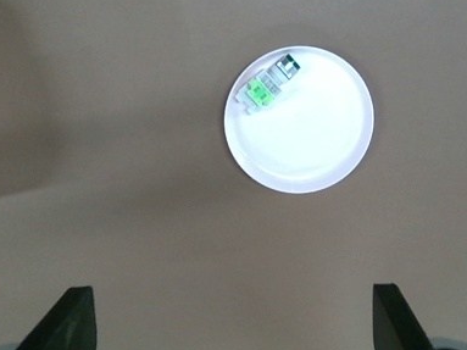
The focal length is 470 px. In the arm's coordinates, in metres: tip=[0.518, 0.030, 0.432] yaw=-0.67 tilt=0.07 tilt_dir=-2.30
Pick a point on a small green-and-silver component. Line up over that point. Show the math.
Small green-and-silver component: at (260, 90)
Going straight down, the gripper lands at: (253, 107)
Gap right in the image ≈ 0.009 m
Gap up in the image ≈ 0.021 m
Image right, in the arm's axes = (cos(yaw), sin(yaw)) = (cos(-0.67), sin(-0.67)) = (0.784, -0.621)
Image up, in the arm's axes = (-sin(yaw), cos(yaw)) = (0.621, 0.784)
Move = gap right * image right + gap up * image up = 0.009 * (0.784, -0.621) + 0.021 * (0.621, 0.784) = (0.020, 0.011) m
New position = tip + move = (0.518, 0.030) + (0.020, 0.011) = (0.538, 0.041) m
Distance to move = sqrt(0.020^2 + 0.011^2) = 0.023 m
Lined up to begin with (within 0.02 m)? 0.023 >= 0.02, so no
